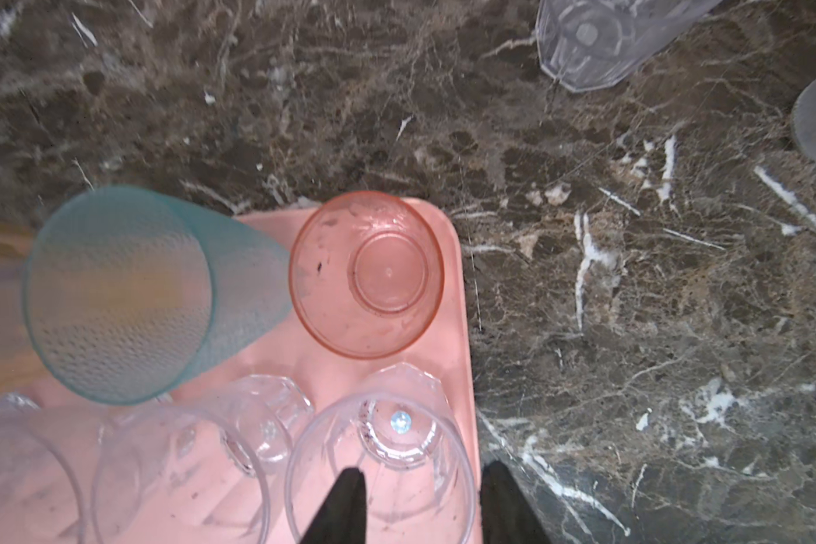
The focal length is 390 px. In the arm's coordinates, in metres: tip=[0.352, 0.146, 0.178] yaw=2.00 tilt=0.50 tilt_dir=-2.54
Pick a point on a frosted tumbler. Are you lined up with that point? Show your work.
Frosted tumbler: pixel (154, 284)
Spot straight below the gripper: (444, 353)
Error right in the image ~ -0.108 m
Error up in the image ~ 0.045 m
Image right, in the arm's axes = (cos(yaw), sin(yaw)) = (cos(2.00), sin(2.00)) = (-0.416, 0.909)
Image up, in the arm's axes = (-sin(yaw), cos(yaw)) = (-0.909, -0.416)
Move = error right * image right + error up * image up = -0.108 * (-0.416, 0.909) + 0.045 * (-0.909, -0.416) = (0.004, -0.117) m
Target = tip + move = (0.352, 0.146) + (0.004, -0.117) = (0.356, 0.029) m
Length of the move = sqrt(0.004**2 + (-0.117)**2) = 0.117 m
Lined up (within 0.02 m)? 0.117 >= 0.02, so no
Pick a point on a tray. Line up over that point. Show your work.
Tray: pixel (287, 351)
Spot straight below the gripper: (444, 353)
Error right in the image ~ -0.106 m
Error up in the image ~ 0.000 m
Image right, in the arm's axes = (cos(yaw), sin(yaw)) = (cos(2.00), sin(2.00)) = (-0.416, 0.909)
Image up, in the arm's axes = (-sin(yaw), cos(yaw)) = (-0.909, -0.416)
Move = error right * image right + error up * image up = -0.106 * (-0.416, 0.909) + 0.000 * (-0.909, -0.416) = (0.044, -0.096) m
Target = tip + move = (0.352, 0.146) + (0.044, -0.096) = (0.396, 0.050) m
Length of the move = sqrt(0.044**2 + (-0.096)**2) = 0.106 m
Lined up to begin with (within 0.02 m)? 0.106 >= 0.02, so no
